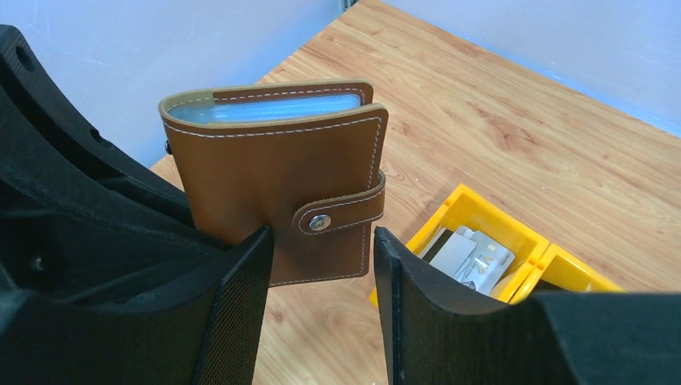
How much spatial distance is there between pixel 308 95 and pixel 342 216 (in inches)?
1.89

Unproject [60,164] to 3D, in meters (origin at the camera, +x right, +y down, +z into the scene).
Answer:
(-0.082, -0.008, 0.101)

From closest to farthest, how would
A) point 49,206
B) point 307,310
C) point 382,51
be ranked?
1. point 49,206
2. point 307,310
3. point 382,51

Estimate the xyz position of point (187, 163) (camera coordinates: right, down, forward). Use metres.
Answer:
(-0.051, -0.009, 0.116)

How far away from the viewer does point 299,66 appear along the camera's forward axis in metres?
0.67

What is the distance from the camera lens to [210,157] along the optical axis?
114 mm

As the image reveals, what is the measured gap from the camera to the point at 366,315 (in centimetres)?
44.1

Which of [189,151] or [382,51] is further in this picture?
[382,51]

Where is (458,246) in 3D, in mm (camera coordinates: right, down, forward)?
(155, 72, 441)

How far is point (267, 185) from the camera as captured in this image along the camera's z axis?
0.13 meters

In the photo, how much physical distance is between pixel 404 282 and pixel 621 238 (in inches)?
20.34

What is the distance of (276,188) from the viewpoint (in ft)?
0.42

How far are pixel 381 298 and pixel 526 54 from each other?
0.64m

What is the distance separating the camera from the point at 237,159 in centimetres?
11.7

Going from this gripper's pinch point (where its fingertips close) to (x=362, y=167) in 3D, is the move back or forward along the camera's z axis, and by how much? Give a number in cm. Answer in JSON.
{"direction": "back", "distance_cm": 2.1}

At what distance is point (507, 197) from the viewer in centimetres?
49.9

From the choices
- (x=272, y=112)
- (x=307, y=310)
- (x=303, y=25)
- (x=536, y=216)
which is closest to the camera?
(x=272, y=112)

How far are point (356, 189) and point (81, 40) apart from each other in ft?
1.59

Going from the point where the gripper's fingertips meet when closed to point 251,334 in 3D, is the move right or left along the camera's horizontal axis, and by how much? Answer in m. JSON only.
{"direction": "left", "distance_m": 0.021}

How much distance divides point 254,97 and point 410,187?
0.42 meters

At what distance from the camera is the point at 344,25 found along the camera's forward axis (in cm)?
70.9

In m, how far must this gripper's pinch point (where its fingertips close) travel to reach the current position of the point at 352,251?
0.02

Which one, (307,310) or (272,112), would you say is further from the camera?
(307,310)

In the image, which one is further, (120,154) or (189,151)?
(120,154)

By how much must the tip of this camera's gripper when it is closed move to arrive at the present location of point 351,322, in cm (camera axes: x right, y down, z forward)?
(2.4, 14.9, 28.9)

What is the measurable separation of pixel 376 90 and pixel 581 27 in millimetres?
322

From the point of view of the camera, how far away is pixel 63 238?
0.11 meters
